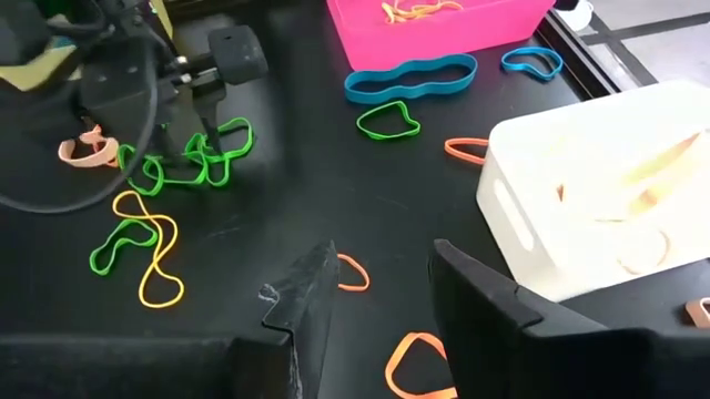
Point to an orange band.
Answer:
(354, 272)

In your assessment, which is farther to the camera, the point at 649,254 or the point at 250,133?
the point at 250,133

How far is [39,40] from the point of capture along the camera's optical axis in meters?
0.201

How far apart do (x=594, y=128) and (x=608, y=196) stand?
0.070 meters

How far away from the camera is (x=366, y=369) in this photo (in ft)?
0.907

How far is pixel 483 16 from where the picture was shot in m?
0.398

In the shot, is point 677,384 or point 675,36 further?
point 675,36

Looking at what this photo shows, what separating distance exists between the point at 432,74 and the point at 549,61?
142 millimetres

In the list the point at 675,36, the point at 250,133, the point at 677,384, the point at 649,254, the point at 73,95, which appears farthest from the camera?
the point at 675,36

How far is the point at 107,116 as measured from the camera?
0.234 metres

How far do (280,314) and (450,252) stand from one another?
5.0 cm

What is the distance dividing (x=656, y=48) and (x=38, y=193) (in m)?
2.234

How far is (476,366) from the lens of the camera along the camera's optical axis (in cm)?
7.4

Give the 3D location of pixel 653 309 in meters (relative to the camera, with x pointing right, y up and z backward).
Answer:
(0.242, -0.091, -0.288)

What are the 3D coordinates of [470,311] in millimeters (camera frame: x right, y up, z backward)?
(25, -24, -76)

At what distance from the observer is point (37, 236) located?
34.6cm

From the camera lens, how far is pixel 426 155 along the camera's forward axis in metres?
0.372

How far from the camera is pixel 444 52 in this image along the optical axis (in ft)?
1.416
